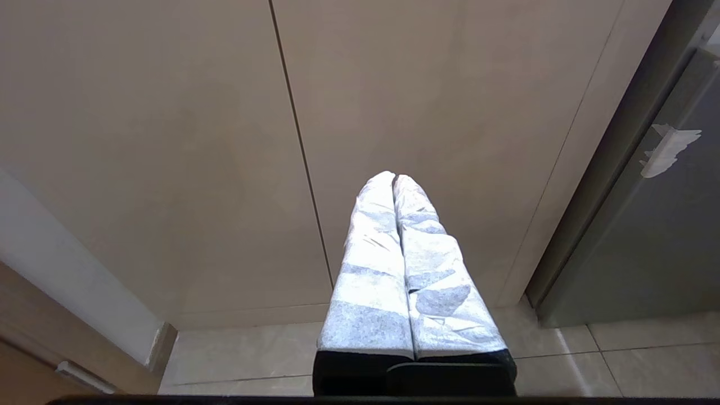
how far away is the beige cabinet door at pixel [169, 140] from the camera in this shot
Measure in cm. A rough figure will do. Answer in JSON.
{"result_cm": 61}
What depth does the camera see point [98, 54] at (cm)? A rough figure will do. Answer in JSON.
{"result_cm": 50}
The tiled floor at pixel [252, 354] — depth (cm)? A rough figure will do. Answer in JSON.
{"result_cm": 108}
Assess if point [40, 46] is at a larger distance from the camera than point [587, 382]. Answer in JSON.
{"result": false}
